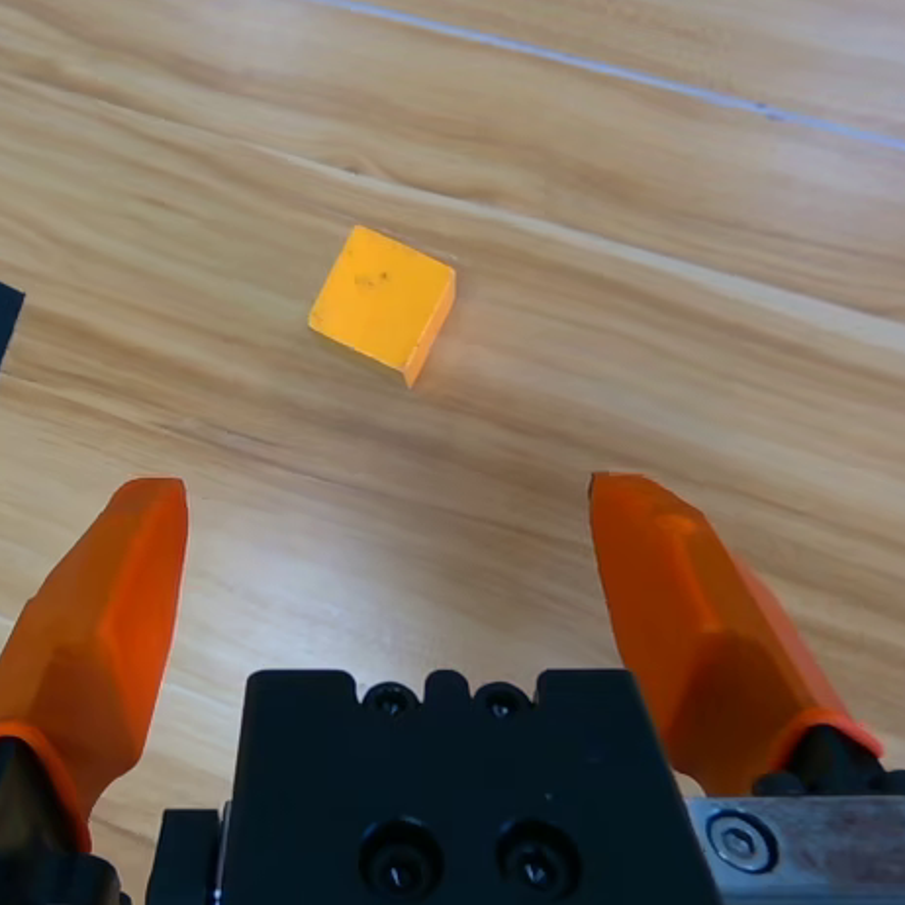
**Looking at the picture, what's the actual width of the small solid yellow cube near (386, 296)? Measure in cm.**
4.2 centimetres

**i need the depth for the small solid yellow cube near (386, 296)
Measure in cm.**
26.4 centimetres

